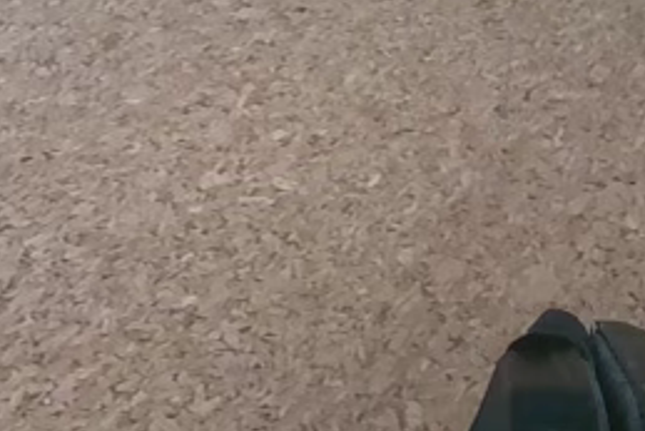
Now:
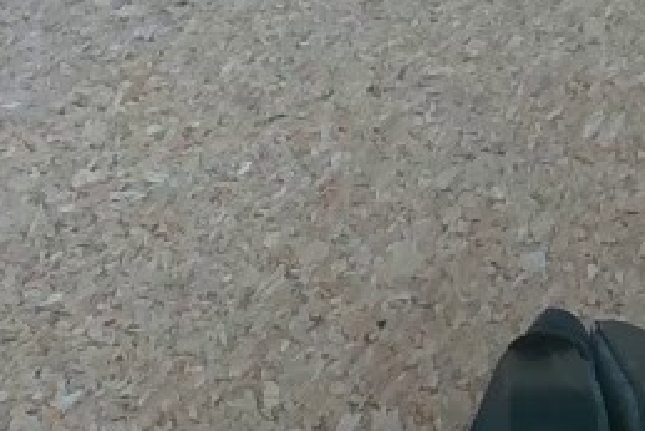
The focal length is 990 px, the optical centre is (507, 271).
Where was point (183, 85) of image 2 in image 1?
[306, 92]
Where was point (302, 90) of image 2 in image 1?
[428, 106]
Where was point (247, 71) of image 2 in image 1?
[371, 82]
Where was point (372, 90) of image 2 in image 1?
[498, 110]
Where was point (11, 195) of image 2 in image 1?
[138, 192]
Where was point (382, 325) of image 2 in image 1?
hidden
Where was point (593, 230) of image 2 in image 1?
out of view
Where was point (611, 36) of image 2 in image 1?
out of view
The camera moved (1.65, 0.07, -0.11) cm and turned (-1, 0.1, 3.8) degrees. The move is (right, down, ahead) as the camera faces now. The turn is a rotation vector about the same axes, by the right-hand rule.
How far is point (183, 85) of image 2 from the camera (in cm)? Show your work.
In image 1: (306, 92)
Lens distortion: small
Without the rotation = (306, 92) rotated by (1, -0.1, -3.8) degrees = (292, 88)
Disparity in x = 292 - 183 = 109 px
Pixels from centre = 292 - 507 = -215 px
Depth = (focal length · move right - pixels from centre · move ahead) / disparity = (990 · 1.65 - (-215) · (-0.11)) / 109 = (1633.5 - 23.65) / 109 = 1609.85 / 109 = 14.8 cm
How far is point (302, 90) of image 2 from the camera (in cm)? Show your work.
In image 1: (428, 106)
Lens distortion: small
Without the rotation = (428, 106) rotated by (1, -0.1, -3.8) degrees = (415, 94)
Disparity in x = 415 - 302 = 113 px
Pixels from centre = 415 - 507 = -92 px
Depth = (focal length · move right - pixels from centre · move ahead) / disparity = (990 · 1.65 - (-92) · (-0.11)) / 113 = (1633.5 - 10.12) / 113 = 1623.38 / 113 = 14.4 cm
